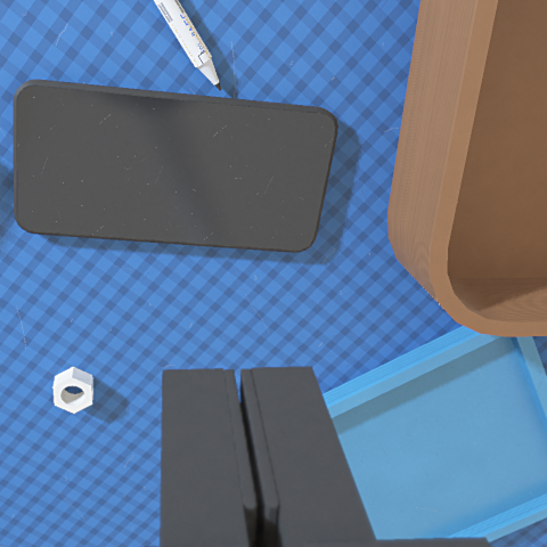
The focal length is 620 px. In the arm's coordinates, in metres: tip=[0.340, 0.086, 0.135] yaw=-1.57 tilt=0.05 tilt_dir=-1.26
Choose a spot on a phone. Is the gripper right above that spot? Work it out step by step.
Phone: pixel (169, 166)
Going straight down, the gripper lands at: (175, 156)
Offset right in the image ~ -0.003 m
Offset up in the image ~ -0.005 m
Image right, in the arm's axes = (cos(yaw), sin(yaw)) = (cos(-1.57), sin(-1.57)) = (0.001, -1.000)
Image up, in the arm's axes = (-sin(yaw), cos(yaw)) = (1.000, 0.001)
Move = offset right * image right + offset up * image up = -0.003 * (0.001, -1.000) + (-0.005) * (1.000, 0.001) = (-0.005, 0.003) m
Goal = tip + move = (0.340, 0.086) + (-0.005, 0.003) = (0.335, 0.089) m
Length of the move = sqrt((-0.005)**2 + 0.003**2) = 0.006 m
Lined up (within 0.02 m)? 0.006 < 0.02, so yes
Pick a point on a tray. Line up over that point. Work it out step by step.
Tray: pixel (450, 438)
Going straight down, the gripper lands at: (175, 156)
Offset right in the image ~ 0.157 m
Offset up in the image ~ -0.170 m
Image right, in the arm's axes = (cos(yaw), sin(yaw)) = (cos(-1.57), sin(-1.57)) = (0.001, -1.000)
Image up, in the arm's axes = (-sin(yaw), cos(yaw)) = (1.000, 0.001)
Move = offset right * image right + offset up * image up = 0.157 * (0.001, -1.000) + (-0.170) * (1.000, 0.001) = (-0.170, -0.157) m
Goal = tip + move = (0.340, 0.086) + (-0.170, -0.157) = (0.170, -0.071) m
Length of the move = sqrt((-0.170)**2 + (-0.157)**2) = 0.231 m
Lined up already (within 0.02 m)? 0.231 >= 0.02, so no
